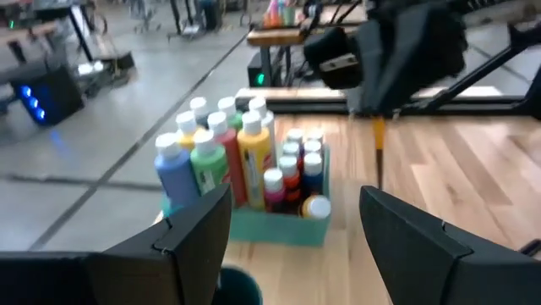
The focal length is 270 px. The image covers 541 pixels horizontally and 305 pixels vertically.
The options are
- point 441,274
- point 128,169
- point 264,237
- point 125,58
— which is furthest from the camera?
point 125,58

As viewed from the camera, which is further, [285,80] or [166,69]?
[166,69]

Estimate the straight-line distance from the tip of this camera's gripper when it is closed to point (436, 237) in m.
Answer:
0.053

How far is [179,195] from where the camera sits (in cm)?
38.7

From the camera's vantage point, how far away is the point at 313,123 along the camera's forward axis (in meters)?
0.698

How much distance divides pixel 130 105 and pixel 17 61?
114.5 centimetres

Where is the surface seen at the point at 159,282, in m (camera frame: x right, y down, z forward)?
(-0.022, 0.025, 0.052)

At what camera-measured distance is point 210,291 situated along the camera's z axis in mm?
83

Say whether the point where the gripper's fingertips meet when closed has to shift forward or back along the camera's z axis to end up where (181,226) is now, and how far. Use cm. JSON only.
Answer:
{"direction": "back", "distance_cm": 3.9}

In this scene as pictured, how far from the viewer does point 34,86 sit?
245.1 cm

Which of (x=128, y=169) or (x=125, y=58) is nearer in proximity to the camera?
(x=128, y=169)

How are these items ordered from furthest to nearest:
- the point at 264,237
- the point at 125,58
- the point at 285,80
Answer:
the point at 125,58 > the point at 285,80 > the point at 264,237

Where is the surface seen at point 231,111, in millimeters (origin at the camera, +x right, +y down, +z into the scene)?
(-67, -70, 445)

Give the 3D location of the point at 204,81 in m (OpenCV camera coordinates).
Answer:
(-0.850, -0.909, 3.410)

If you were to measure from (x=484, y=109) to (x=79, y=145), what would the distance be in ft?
9.127

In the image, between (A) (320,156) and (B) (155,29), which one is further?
(B) (155,29)

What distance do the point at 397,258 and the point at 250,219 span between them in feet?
1.043

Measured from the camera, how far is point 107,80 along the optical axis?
3.537 m

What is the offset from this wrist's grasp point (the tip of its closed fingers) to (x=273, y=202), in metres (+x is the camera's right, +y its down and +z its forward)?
(-0.008, 0.049, 0.288)

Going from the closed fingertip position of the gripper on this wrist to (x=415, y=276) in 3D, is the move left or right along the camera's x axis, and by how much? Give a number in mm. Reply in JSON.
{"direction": "right", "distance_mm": 28}

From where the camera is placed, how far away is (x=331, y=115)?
724 mm

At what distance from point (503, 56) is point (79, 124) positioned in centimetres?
319.4

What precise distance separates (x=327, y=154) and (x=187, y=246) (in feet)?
1.421

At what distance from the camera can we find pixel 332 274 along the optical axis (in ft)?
1.192

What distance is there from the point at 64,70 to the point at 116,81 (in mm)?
890

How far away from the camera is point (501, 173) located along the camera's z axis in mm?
494

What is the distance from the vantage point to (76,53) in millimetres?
3705
